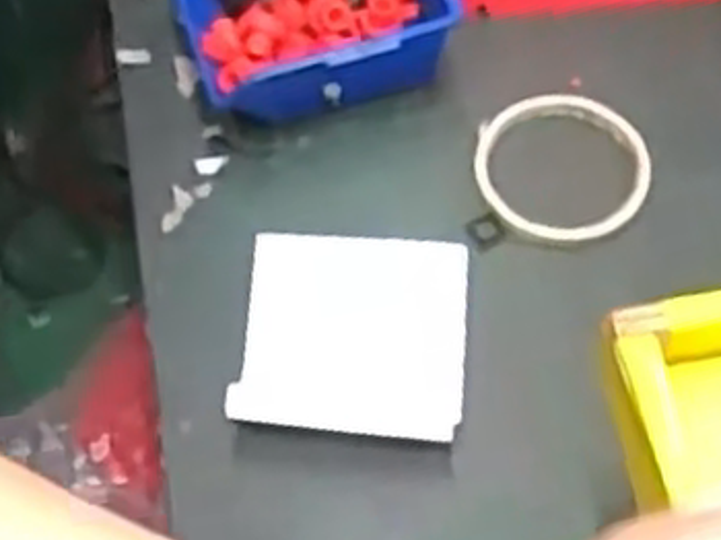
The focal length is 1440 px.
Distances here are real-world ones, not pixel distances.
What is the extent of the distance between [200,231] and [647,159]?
0.744 ft

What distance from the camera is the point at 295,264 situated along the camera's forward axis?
69.2 centimetres

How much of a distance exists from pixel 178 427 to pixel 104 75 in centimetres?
95.8

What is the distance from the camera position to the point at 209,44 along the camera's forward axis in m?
0.727

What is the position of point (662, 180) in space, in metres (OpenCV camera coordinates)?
(0.151, -0.045, 0.716)

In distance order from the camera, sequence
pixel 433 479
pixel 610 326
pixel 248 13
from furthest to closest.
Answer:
1. pixel 248 13
2. pixel 433 479
3. pixel 610 326

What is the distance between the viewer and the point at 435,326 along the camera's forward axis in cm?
67.7

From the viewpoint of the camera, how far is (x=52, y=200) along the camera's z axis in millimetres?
1548

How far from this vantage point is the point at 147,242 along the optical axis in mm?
731

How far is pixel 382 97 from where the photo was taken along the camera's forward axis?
75.2 centimetres

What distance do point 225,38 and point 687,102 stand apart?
9.36 inches

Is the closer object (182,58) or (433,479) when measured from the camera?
(433,479)

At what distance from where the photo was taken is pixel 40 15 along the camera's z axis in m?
1.598

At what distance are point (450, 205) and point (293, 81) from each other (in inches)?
3.97

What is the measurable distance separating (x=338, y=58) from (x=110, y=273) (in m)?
0.828

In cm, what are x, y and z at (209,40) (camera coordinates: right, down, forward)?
(-7.7, -11.7, 72.9)

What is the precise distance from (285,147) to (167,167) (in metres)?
0.062

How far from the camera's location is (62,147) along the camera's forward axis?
5.081 ft

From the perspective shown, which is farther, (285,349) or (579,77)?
(579,77)

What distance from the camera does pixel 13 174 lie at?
1.546 m

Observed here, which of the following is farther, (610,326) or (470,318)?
(470,318)

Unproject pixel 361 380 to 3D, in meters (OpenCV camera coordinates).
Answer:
(0.000, 0.050, 0.659)

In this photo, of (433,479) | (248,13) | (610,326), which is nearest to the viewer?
(610,326)
